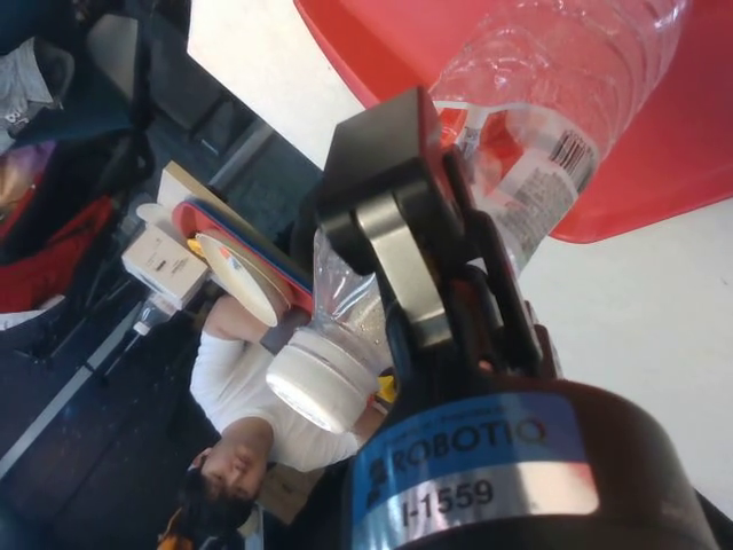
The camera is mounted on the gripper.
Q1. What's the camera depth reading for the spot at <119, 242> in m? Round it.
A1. 3.9 metres

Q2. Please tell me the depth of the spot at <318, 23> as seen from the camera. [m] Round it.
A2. 0.4 metres

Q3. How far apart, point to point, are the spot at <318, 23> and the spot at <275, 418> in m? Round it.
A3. 1.6 metres

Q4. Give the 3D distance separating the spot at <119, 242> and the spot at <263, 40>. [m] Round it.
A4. 3.7 metres

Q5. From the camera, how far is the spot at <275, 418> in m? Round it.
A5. 2.0 metres

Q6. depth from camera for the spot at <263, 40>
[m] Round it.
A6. 0.5 metres

